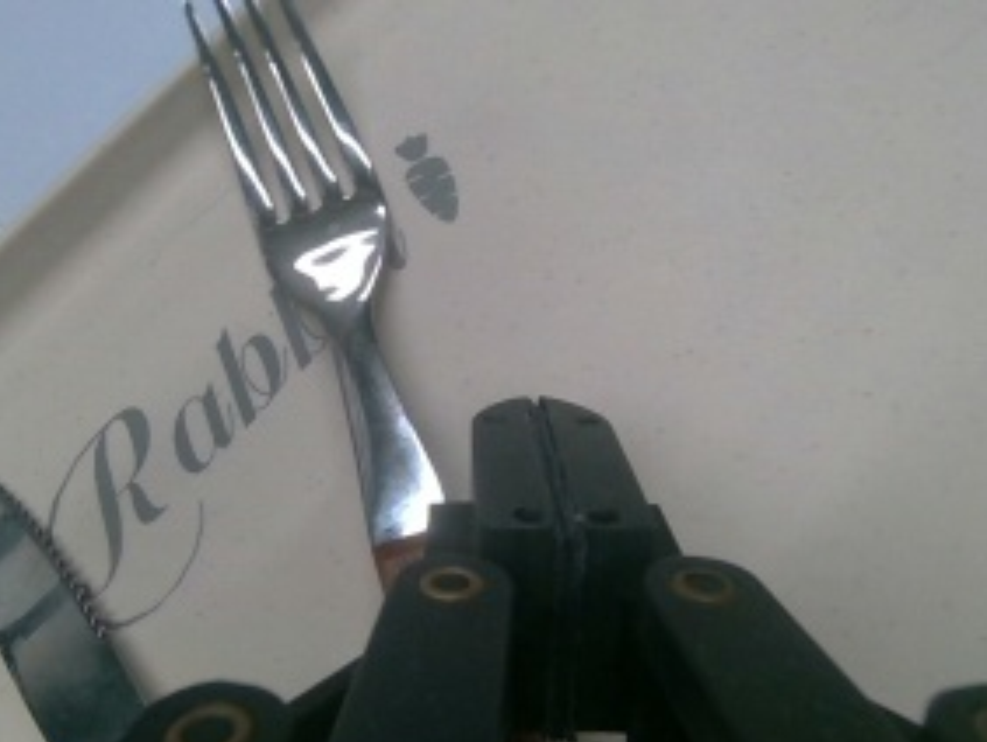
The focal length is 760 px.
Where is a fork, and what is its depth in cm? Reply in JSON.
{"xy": [316, 208], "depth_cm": 14.0}
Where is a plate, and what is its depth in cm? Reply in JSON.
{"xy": [806, 239], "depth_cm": 12.3}
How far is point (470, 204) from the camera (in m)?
0.14
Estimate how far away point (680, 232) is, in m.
0.13
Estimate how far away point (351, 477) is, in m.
0.12
